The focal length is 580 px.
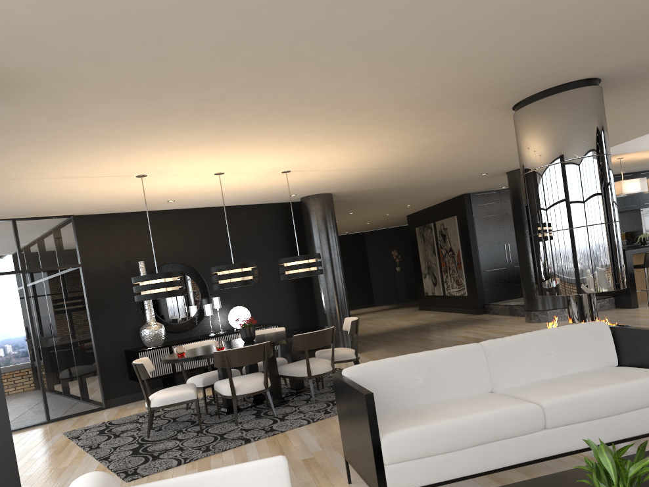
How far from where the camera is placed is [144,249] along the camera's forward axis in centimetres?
861

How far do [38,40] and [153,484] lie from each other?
86.7 inches

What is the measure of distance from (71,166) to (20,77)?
2.22 m

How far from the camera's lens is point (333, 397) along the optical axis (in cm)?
642

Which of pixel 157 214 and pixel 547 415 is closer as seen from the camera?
pixel 547 415

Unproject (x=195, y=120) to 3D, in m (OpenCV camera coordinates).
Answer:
(-1.00, -0.95, 4.64)

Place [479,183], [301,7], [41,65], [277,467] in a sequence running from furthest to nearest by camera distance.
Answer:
[479,183] → [41,65] → [301,7] → [277,467]

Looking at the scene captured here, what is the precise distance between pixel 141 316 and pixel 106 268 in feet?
2.78

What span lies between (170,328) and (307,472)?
5.06 meters

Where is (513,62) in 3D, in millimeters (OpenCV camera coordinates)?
(1386, -1316, 4416)

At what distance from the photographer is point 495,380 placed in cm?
377

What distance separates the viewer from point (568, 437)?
3.22m

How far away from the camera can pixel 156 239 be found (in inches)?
343

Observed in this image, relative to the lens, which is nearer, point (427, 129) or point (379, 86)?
point (379, 86)

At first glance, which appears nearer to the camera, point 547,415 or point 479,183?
point 547,415

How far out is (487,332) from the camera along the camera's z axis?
10.0 metres

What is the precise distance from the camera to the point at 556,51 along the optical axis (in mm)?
4303

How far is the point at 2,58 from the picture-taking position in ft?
10.1

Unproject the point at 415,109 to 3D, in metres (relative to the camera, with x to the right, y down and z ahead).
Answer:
(0.81, -1.18, 5.31)

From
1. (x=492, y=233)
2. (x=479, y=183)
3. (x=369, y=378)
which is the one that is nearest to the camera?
(x=369, y=378)

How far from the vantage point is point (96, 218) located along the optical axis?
8.30 m

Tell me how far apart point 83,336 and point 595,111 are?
6.78 meters

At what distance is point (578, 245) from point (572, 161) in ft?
2.42
